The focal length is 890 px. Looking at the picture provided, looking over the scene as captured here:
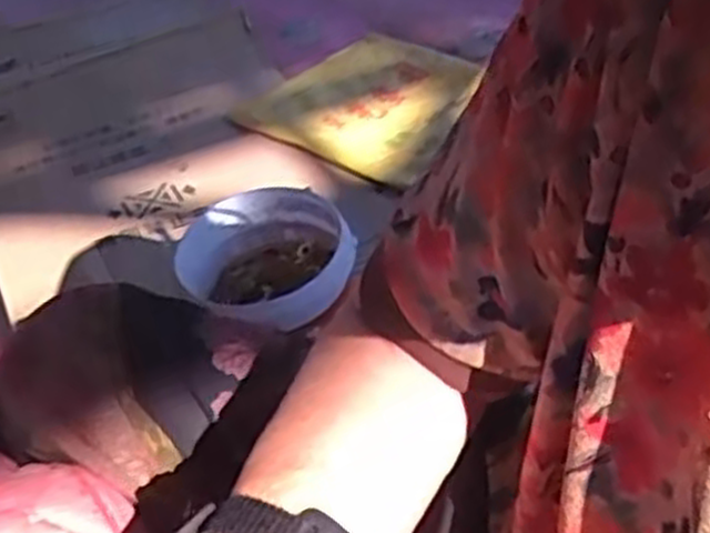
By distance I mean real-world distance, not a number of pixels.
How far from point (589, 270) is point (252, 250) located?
91.8 centimetres

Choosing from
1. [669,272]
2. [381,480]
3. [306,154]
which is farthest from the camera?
[306,154]

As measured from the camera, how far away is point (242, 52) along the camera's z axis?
74.89 inches

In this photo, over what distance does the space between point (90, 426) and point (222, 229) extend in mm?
712

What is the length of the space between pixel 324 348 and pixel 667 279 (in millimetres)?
157

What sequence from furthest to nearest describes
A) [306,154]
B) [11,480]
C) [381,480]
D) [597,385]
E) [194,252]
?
[306,154]
[194,252]
[11,480]
[381,480]
[597,385]

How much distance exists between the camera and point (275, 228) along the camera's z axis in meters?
1.17

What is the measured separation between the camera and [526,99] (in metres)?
0.28

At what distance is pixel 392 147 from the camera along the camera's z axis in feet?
5.28

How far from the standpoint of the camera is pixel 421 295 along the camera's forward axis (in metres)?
0.34

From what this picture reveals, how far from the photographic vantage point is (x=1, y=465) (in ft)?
1.45

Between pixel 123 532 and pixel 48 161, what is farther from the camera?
pixel 48 161

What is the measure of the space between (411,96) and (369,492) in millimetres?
1473

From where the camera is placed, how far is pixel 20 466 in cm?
44.5

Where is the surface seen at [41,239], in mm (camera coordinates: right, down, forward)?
(-503, -44, 1416)

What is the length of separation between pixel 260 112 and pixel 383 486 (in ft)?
4.54

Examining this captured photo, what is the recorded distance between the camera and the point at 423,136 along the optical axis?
5.326 feet

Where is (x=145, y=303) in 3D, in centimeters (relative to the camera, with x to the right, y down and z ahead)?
(-11.6, 2.1, 49.1)

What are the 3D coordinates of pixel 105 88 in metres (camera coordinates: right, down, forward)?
(-0.499, -0.357, 1.768)

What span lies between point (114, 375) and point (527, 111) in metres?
0.27

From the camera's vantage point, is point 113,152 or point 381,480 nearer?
point 381,480

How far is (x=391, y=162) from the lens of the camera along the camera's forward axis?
1568 millimetres

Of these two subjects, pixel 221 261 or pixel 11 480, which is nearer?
pixel 11 480
